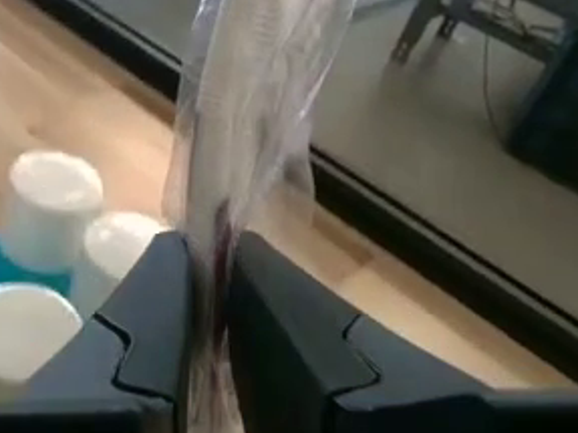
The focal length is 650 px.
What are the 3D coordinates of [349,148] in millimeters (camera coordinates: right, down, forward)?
(181, -220, 2139)

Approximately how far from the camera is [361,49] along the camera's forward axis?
284.2 centimetres

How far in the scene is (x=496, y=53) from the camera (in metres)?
3.187

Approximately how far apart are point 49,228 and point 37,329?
29 millimetres

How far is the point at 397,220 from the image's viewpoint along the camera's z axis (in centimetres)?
33.8

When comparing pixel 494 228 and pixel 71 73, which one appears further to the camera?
pixel 494 228

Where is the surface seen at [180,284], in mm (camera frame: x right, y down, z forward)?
(-14, 9, 84)

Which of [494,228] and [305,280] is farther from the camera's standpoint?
[494,228]

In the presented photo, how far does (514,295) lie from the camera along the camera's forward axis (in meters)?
0.327

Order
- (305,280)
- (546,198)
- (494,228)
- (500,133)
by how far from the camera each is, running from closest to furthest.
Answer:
1. (305,280)
2. (494,228)
3. (546,198)
4. (500,133)

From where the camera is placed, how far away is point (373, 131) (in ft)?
7.463

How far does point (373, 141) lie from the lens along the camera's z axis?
2223mm

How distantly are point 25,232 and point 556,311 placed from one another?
0.864ft

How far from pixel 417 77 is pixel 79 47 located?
254.0 cm

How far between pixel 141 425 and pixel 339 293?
0.901 feet

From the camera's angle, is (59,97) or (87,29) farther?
(87,29)

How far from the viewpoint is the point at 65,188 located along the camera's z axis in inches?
5.55

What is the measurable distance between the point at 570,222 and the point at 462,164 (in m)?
0.363

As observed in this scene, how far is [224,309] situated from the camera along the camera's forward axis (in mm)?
102

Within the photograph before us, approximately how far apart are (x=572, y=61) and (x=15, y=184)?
2509 mm

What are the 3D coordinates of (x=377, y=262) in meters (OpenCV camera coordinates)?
(0.040, 0.021, 0.333)

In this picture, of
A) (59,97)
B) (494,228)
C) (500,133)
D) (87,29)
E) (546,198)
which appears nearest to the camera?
(59,97)

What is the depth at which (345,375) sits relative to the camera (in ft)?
0.218
